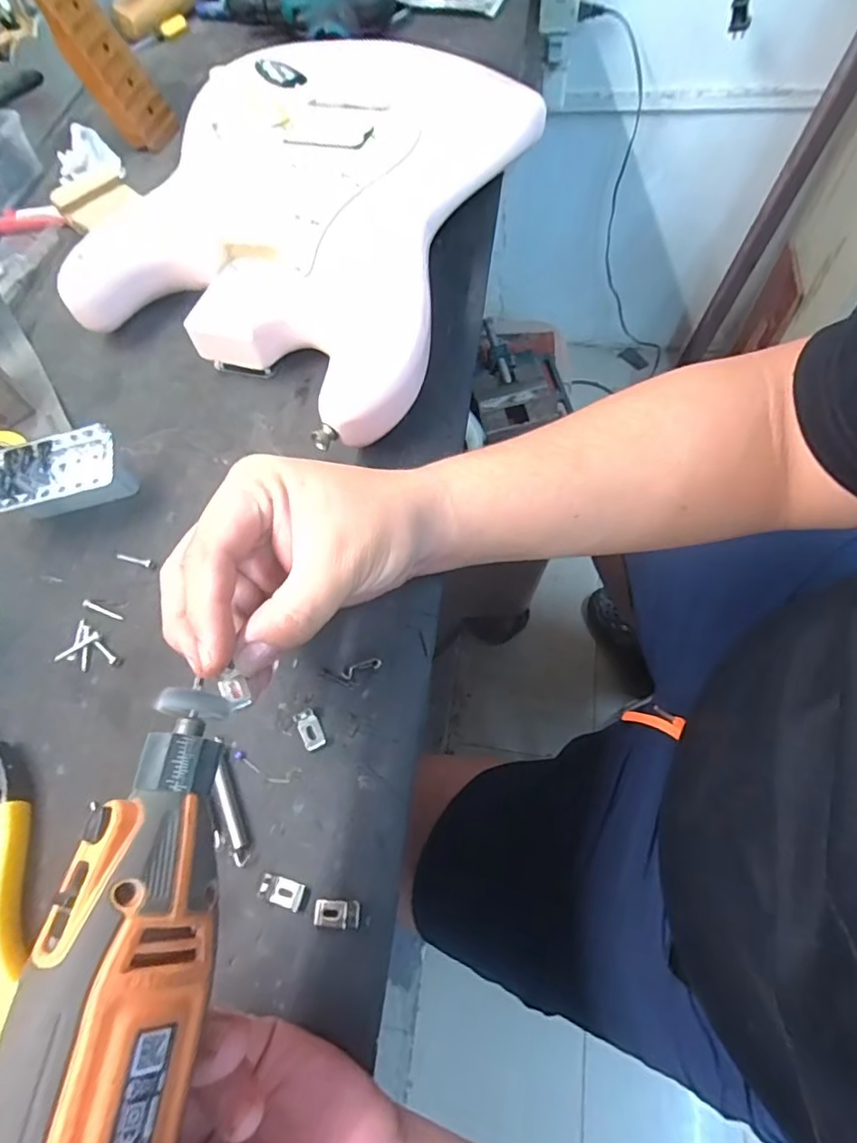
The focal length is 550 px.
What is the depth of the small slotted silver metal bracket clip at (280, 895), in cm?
25.9
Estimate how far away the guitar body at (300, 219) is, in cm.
44.8
